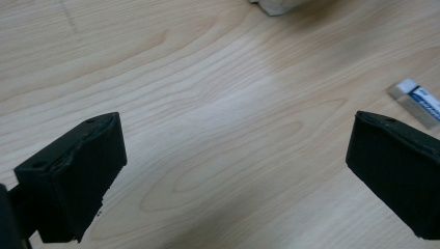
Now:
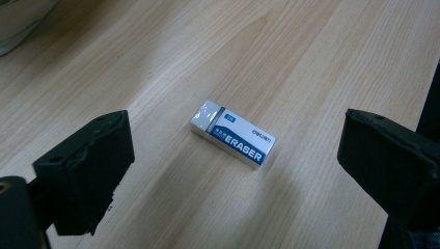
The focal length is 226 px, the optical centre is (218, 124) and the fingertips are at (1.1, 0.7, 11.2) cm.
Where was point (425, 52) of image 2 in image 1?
out of view
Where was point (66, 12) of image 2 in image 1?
[311, 4]
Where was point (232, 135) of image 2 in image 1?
[425, 102]
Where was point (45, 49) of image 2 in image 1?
[299, 19]
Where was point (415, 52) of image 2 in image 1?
out of view
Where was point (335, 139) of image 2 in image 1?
out of view
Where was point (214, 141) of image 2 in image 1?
[408, 102]
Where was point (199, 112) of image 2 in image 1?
[402, 83]
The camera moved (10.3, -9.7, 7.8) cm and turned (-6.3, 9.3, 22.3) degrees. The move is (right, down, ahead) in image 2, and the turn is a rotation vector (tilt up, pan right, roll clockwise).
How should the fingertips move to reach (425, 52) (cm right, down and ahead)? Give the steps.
Same point in image 1: out of view, so can't triangulate
Estimated depth: about 16.5 cm
Right of the camera: about 15.3 cm
Down from the camera: about -5.3 cm
Offset = (right, down, depth) - fingertips = (15.3, -5.3, 16.5) - (1.1, 0.7, 11.2) = (14.2, -6.0, 5.3) cm
Between the fingers? no
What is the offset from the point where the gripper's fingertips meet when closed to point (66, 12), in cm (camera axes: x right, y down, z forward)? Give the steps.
Same point in image 1: (311, 4)
Lens distortion: small
With the camera's turn undone = (311, 4) rotated by (6.3, -9.3, -22.3) degrees = (218, -45)
Shift in x = 218 - 66 = 152 px
Pixels from centre = 218 - 218 = 0 px
Depth = (focal length * move right - pixels from centre * move ahead) / shift = (226 * 10.3 - 0 * 7.8) / 152 = (2327.8 - 0) / 152 = 2327.8 / 152 = 15.3 cm
Right of the camera = (x - centre x) * depth / focal length = (66 - 218) * 15.3 / 226 = -10.3 cm
Down from the camera = (y - centre y) * depth / focal length = (12 - 124) * 15.3 / 226 = -7.6 cm
Offset = (right, down, depth) - fingertips = (-10.3, -7.6, 15.3) - (1.1, 0.7, 11.2) = (-11.4, -8.3, 4.1) cm
Between the fingers? no
